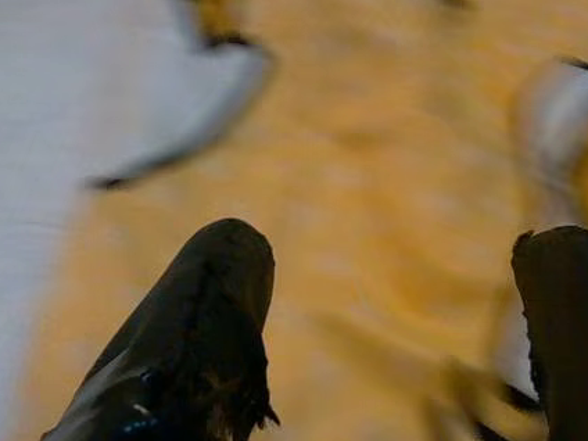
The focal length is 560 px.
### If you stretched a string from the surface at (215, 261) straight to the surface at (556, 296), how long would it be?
52 millimetres

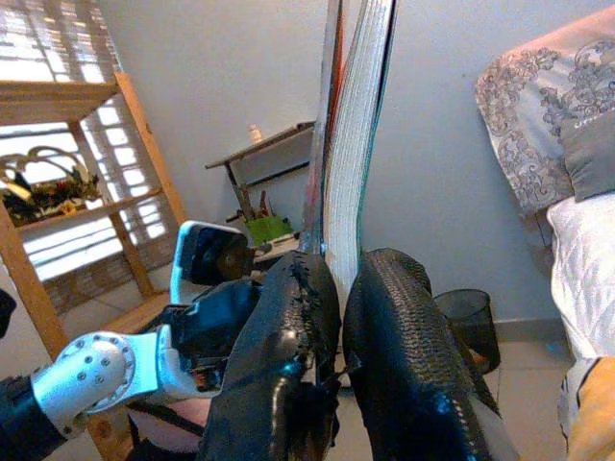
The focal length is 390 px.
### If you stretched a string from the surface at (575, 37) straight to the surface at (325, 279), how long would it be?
1305 millimetres

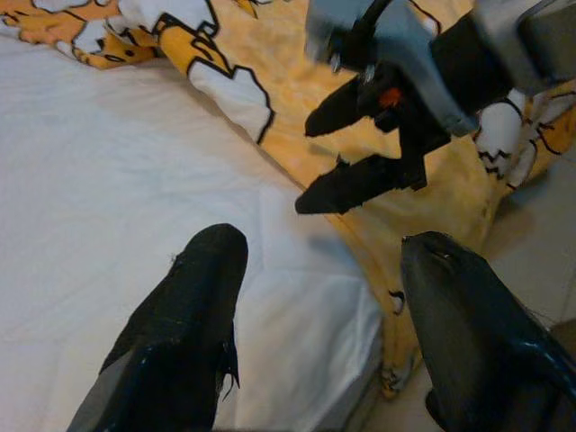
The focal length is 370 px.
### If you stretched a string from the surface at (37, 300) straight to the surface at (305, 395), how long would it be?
208 millimetres

